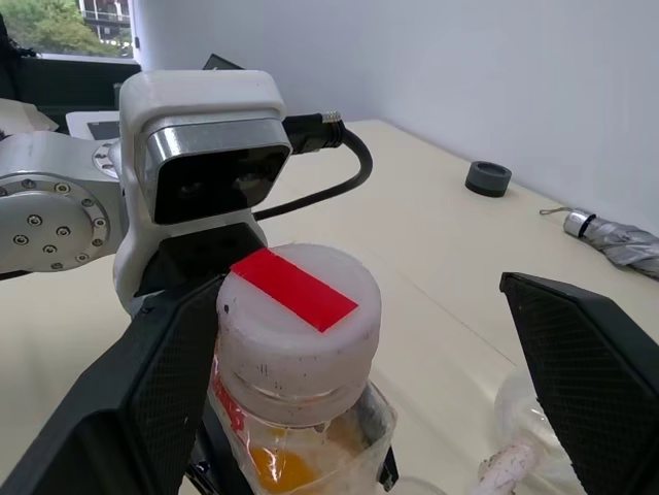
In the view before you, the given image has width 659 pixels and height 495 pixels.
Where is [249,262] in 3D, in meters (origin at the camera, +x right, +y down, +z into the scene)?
(-0.019, 0.004, 0.106)

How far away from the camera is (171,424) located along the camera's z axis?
0.222ft

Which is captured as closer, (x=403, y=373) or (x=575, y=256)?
(x=403, y=373)

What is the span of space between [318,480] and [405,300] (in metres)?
0.293

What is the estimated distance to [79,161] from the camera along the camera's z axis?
179 mm

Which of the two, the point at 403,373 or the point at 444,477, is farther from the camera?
the point at 403,373

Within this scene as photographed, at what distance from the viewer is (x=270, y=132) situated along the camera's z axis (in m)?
0.117

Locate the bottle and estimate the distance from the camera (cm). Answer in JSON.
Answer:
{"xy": [300, 383], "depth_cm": 8.9}

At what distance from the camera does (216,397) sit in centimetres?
10.8

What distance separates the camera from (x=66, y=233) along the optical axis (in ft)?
0.586

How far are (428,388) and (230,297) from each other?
24.3 cm

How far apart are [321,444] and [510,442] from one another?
22.5cm

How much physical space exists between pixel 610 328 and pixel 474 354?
0.934 feet

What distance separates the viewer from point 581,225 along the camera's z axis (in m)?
0.519

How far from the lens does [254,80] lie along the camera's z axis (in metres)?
0.117

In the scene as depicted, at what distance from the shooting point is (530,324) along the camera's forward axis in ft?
0.298

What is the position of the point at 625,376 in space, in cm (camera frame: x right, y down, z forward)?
(4.8, 2.0, 6.2)

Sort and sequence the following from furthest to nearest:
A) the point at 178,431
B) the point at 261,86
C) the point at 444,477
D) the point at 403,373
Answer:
the point at 403,373 > the point at 444,477 > the point at 261,86 > the point at 178,431
